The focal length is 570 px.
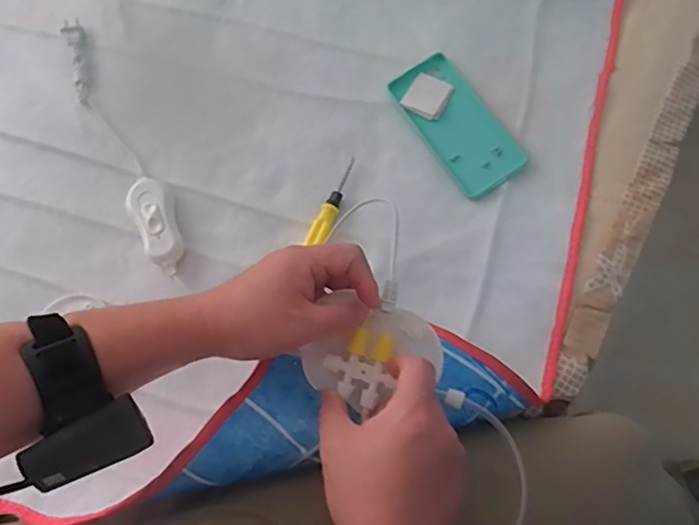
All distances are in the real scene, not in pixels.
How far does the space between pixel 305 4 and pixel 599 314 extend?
0.473m

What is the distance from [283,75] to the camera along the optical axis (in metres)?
0.643

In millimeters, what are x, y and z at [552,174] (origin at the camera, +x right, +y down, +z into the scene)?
(205, -89, 572)

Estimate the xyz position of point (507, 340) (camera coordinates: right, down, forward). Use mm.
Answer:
(146, 73, 525)

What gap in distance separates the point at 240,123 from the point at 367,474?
1.373ft

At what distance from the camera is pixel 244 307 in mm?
379

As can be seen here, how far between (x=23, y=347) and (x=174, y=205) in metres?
0.276

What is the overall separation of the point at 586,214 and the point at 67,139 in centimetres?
55.2

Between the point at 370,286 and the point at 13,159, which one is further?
the point at 13,159

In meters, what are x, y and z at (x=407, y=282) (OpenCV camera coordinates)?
(0.056, 0.020, 0.552)

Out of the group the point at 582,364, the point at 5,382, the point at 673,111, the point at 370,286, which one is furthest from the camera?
the point at 673,111

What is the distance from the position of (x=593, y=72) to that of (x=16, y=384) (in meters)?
0.589

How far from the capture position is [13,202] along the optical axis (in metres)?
0.601

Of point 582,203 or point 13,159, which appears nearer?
point 582,203

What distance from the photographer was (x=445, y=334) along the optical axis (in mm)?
460

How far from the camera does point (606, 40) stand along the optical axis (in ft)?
1.977

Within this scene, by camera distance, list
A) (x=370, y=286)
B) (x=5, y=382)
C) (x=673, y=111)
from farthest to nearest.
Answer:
(x=673, y=111) > (x=370, y=286) > (x=5, y=382)

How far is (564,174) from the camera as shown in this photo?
57.0cm

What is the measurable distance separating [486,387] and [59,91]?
56.2 cm

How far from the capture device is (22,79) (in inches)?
25.97

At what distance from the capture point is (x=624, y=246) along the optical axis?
1.771 feet

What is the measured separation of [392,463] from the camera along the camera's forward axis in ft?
1.118

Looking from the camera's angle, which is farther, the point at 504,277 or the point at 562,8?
the point at 562,8
